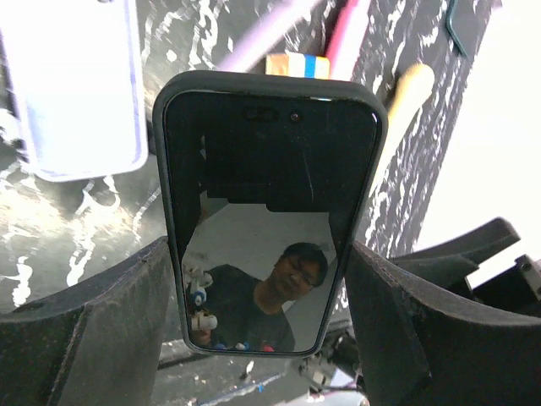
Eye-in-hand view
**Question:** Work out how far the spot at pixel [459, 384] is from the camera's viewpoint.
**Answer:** That's 6.3 cm.

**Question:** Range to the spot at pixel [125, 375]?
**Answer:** That's 9.2 cm.

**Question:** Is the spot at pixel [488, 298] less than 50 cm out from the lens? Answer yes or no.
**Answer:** Yes.

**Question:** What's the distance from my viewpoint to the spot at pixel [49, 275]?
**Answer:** I'd say 23.5 cm.

